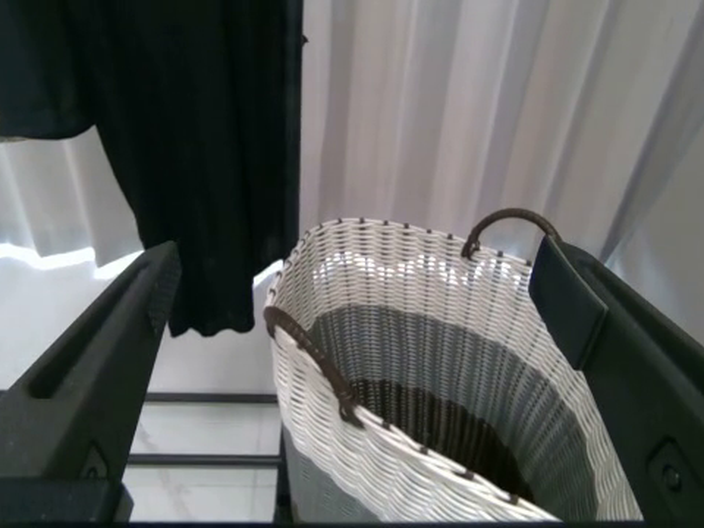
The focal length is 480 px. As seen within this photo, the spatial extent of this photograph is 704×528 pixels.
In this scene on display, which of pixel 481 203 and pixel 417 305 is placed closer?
pixel 417 305

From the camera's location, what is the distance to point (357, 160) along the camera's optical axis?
127.4cm

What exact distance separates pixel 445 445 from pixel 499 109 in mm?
817

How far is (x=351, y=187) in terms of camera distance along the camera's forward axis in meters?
1.315

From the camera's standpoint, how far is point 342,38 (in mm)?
1102

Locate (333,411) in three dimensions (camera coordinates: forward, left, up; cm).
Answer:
(44.3, 1.8, -13.7)

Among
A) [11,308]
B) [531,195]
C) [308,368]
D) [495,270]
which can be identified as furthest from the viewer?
[531,195]

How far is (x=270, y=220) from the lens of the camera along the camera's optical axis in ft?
2.088

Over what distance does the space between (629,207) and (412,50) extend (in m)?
0.770

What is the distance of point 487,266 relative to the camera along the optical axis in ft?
2.180

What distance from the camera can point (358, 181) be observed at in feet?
4.284

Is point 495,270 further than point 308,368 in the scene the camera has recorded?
Yes

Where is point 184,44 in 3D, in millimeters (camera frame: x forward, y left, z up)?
(469, 171, 223)

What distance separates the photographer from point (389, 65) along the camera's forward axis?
3.741 ft

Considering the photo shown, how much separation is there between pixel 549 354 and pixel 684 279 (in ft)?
2.451

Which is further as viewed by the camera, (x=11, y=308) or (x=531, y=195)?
(x=531, y=195)

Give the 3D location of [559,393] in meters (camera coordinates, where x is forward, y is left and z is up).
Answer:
(0.632, -0.268, -0.168)

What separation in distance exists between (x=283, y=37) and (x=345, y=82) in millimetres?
682

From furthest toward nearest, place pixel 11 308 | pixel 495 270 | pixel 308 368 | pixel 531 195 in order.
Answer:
pixel 531 195 > pixel 11 308 > pixel 495 270 > pixel 308 368

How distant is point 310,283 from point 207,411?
0.403 m

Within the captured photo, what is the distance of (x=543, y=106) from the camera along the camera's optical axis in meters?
1.211

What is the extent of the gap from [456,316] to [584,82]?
0.798 m

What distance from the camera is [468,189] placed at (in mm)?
1314
